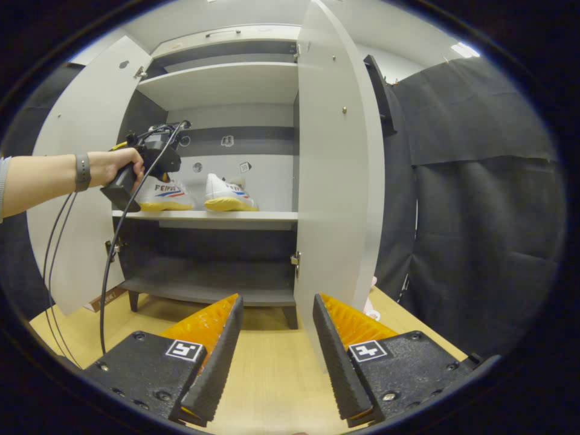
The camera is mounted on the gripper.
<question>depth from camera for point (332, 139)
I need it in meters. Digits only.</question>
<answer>0.202</answer>
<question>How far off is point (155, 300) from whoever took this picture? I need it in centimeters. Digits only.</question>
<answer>44.6</answer>
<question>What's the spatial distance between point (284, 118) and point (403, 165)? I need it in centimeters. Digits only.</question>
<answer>72.5</answer>
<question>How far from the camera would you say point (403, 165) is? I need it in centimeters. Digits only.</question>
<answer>91.2</answer>
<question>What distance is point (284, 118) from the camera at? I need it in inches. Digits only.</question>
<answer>23.9</answer>
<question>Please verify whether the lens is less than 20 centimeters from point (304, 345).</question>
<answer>no</answer>
